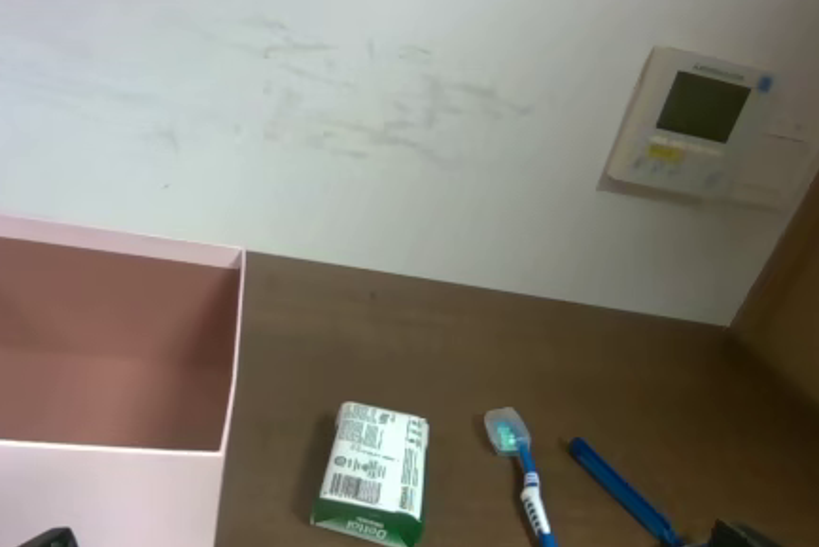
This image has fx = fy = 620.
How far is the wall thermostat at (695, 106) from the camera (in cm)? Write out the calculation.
Physical size ≈ 12.3 cm
Opposite edges: (675, 190), (708, 58)
Size in the image = √((708 - 675)² + (190 - 58)²) = 136 px
Distance = focal length · physical size / size in the image = 620 · 12.3 / 136 = 56.1 cm
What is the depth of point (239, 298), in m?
0.334
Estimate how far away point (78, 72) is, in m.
0.519
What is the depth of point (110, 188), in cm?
57.1
